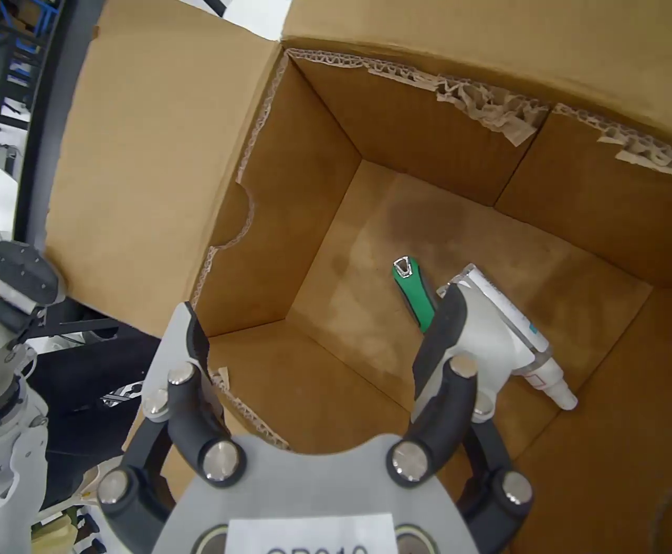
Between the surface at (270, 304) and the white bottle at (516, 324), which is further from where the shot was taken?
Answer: the surface at (270, 304)
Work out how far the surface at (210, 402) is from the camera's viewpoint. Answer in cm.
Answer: approx. 8.0 cm
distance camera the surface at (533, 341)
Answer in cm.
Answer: approx. 19.1 cm
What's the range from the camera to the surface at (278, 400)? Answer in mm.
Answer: approx. 199 mm
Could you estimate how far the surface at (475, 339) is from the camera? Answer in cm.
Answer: approx. 7.7 cm
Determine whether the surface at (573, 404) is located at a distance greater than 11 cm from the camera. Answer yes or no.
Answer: yes
